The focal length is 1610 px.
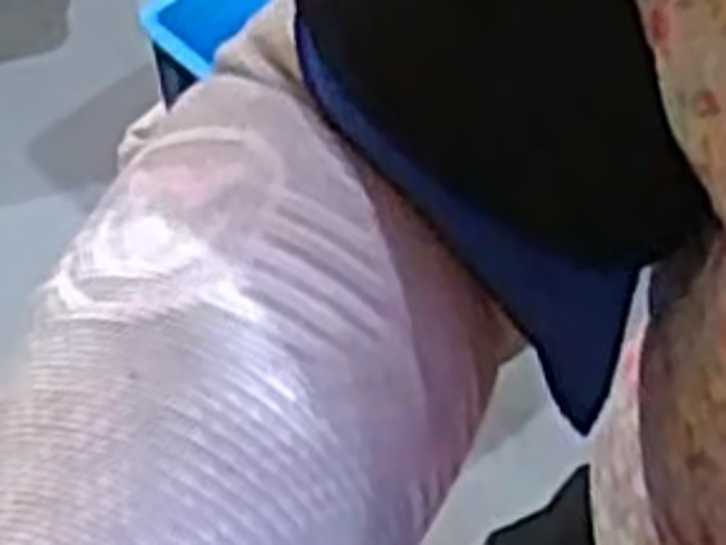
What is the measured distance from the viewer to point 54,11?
1.596 metres

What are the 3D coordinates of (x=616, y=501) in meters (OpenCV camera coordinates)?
(0.073, 0.066, 0.477)

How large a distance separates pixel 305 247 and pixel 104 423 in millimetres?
58

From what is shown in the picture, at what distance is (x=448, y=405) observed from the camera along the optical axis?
13.37 inches

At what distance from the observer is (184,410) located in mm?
295

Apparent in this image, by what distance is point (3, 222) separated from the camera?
56.98 inches

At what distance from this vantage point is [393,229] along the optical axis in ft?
1.103

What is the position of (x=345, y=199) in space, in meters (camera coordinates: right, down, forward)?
(-0.004, -0.015, 0.334)

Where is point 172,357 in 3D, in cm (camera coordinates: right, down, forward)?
(-3.6, 1.6, 30.1)

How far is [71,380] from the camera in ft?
0.986

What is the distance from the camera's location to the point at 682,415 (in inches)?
13.32

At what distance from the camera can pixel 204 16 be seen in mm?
1298

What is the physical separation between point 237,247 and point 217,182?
0.020m

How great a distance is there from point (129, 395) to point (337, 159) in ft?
0.246

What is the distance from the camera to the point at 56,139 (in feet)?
4.882
